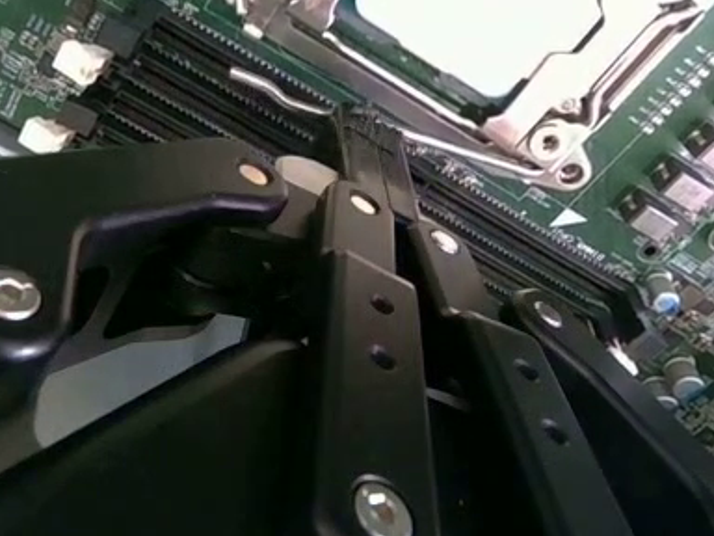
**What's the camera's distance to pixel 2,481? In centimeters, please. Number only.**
6.2

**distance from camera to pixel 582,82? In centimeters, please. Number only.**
15.4

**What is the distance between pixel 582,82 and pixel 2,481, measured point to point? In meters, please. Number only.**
0.132

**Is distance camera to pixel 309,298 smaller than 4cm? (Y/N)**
N.

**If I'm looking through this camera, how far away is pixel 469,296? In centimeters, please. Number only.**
11.8

